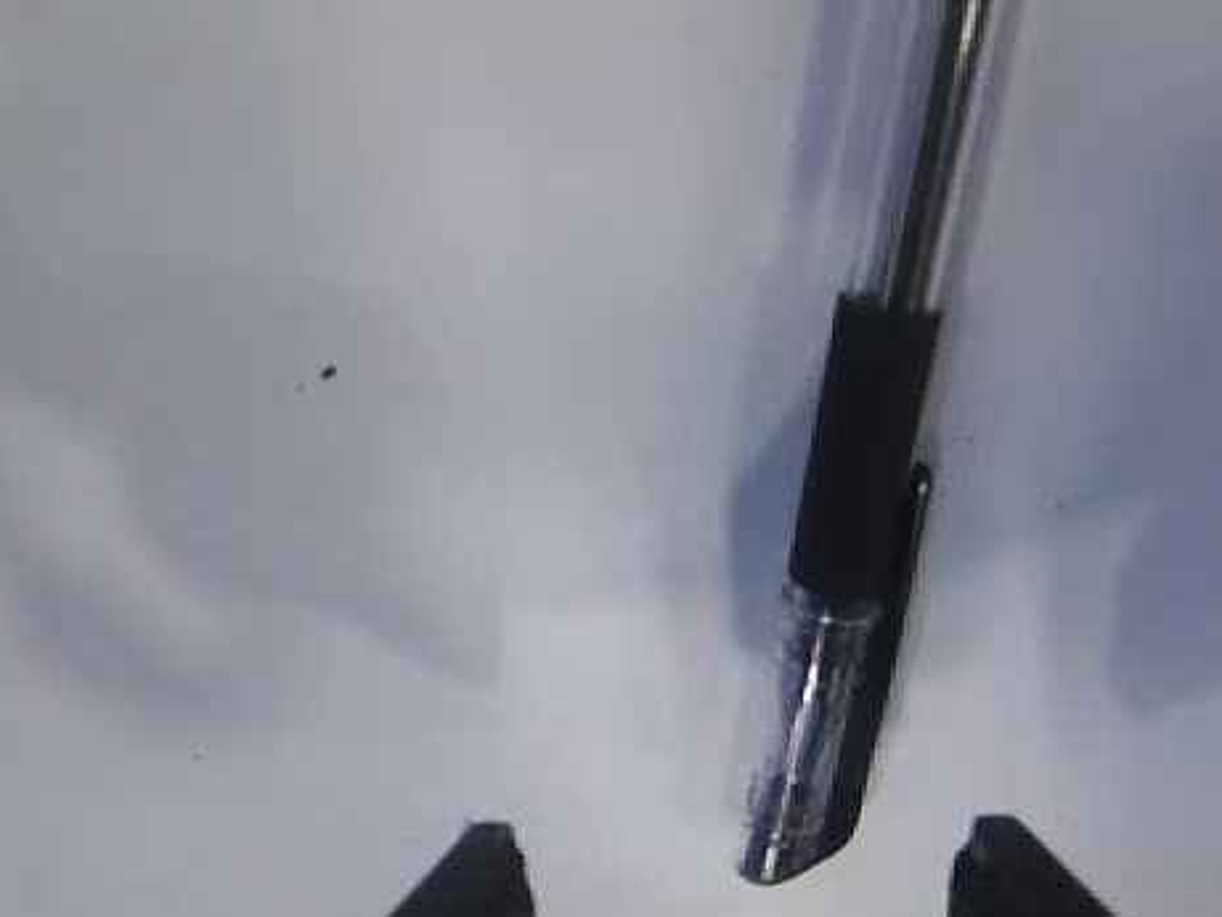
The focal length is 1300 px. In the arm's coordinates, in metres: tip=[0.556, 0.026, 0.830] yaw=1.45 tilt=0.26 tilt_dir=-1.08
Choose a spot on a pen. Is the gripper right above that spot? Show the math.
Pen: pixel (852, 531)
Where the gripper would land: (777, 694)
Offset right in the picture ≈ 0.007 m
Offset up in the picture ≈ 0.021 m
Picture right, in the arm's axes = (cos(yaw), sin(yaw)) = (cos(1.45), sin(1.45)) = (0.121, 0.993)
Picture up, in the arm's axes = (-sin(yaw), cos(yaw)) = (-0.993, 0.121)
Move = offset right × picture right + offset up × picture up = 0.007 × (0.121, 0.993) + 0.021 × (-0.993, 0.121) = (-0.020, 0.009) m
Goal = tip + move = (0.556, 0.026) + (-0.020, 0.009) = (0.536, 0.035) m
Length of the move = √((-0.020)² + 0.009²) = 0.022 m
Lined up (within 0.02 m)? 0.022 ≥ 0.02, so no
